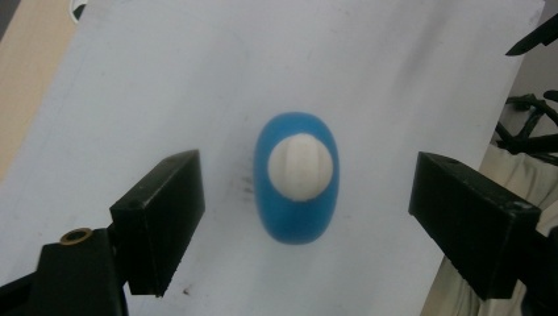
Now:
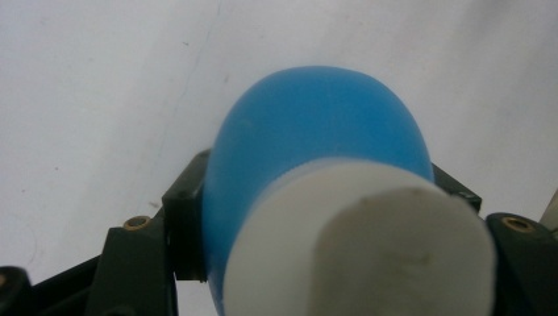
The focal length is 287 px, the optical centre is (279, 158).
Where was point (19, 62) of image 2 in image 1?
[115, 110]
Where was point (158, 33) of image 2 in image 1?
[203, 90]
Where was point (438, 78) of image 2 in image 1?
[384, 114]
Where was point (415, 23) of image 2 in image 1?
[366, 80]
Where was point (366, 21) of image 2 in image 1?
[335, 80]
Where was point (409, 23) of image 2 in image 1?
[363, 80]
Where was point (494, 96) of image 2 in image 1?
[422, 125]
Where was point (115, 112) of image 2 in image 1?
[173, 140]
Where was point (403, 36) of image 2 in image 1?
[359, 88]
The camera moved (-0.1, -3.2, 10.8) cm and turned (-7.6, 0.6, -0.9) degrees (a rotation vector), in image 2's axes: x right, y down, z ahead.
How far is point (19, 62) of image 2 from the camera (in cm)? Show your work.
In image 1: (115, 110)
Lens distortion: small
Corrected for the turn = (115, 110) rotated by (7.6, -0.6, 0.9) degrees = (107, 67)
Shift in x = 107 − 19 = 88 px
Pixels from centre = 107 − 279 = -172 px
Depth = (focal length × move right − pixels from centre × move ahead) / shift = (287 × (-0.1) − (-172) × 10.8) / 88 = (-28.7 − (-1857.6)) / 88 = 1828.9 / 88 = 20.8 cm
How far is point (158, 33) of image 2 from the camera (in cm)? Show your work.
In image 1: (203, 90)
Lens distortion: small
Corrected for the turn = (203, 90) rotated by (7.6, -0.6, 0.9) degrees = (198, 47)
Shift in x = 198 − 158 = 40 px
Pixels from centre = 198 − 279 = -81 px
Depth = (focal length × move right − pixels from centre × move ahead) / shift = (287 × (-0.1) − (-81) × 10.8) / 40 = (-28.7 − (-874.8)) / 40 = 846.1 / 40 = 21.2 cm
